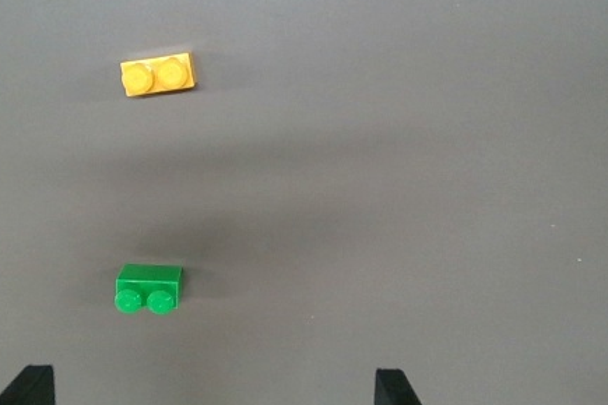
After a top-bottom mirror of this image, would the green block @ (153,286) sit in the right or left half?
Options: left | right
left

If I push the yellow block @ (158,74) from its right side, will it move toward the centre or away from the centre of the photo?
Options: toward the centre | away from the centre
away from the centre

Between saying the yellow block @ (158,74) is on the photo's right and saying it is on the photo's left, which is the mistake, the first or the second?
Options: the second | the first
the first

Sweeping upward from the bottom border of the picture, would the green block @ (153,286) be reached before the yellow block @ (158,74)?
Options: no | yes
yes

